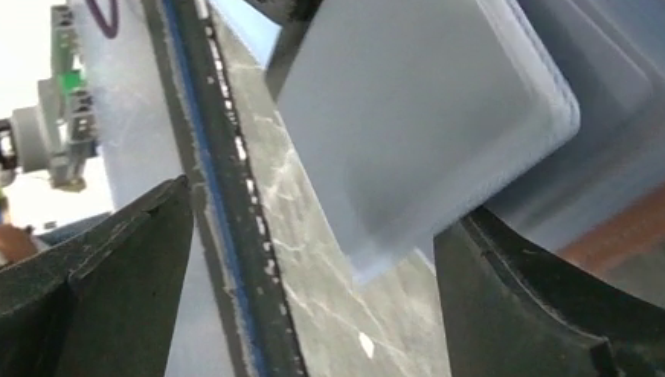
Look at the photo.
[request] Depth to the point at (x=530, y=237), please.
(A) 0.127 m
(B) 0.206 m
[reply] A
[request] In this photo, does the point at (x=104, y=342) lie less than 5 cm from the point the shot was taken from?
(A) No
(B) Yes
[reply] A
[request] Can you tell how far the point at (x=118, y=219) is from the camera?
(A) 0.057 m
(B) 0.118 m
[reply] B
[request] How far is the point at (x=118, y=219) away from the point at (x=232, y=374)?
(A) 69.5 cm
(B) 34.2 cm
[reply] B
